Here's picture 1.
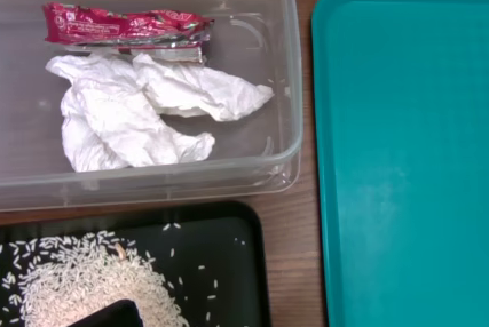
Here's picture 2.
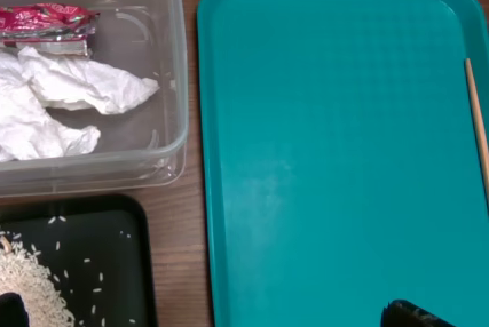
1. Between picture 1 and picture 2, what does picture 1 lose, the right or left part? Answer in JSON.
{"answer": "right"}
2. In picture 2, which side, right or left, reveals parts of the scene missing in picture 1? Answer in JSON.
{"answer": "right"}
